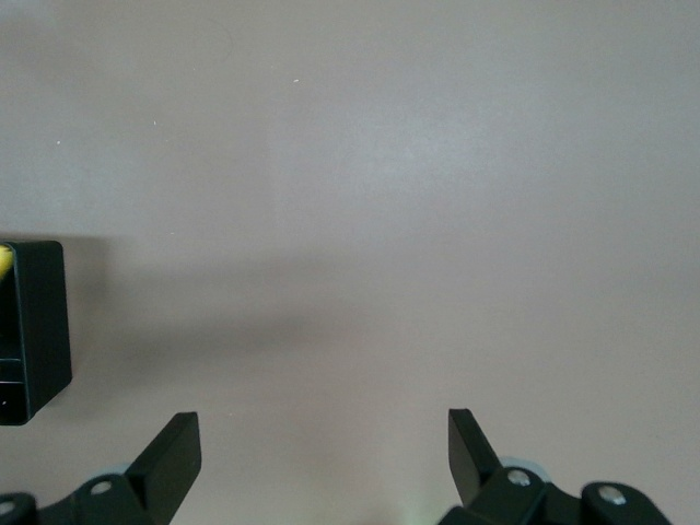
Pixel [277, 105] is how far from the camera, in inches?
22.9 in

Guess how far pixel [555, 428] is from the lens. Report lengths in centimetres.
66.0 cm

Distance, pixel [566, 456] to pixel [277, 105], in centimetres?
69.3 cm

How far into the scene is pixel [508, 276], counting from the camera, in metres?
0.622 m

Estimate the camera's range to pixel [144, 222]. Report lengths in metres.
0.606 m

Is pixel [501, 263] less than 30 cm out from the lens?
No

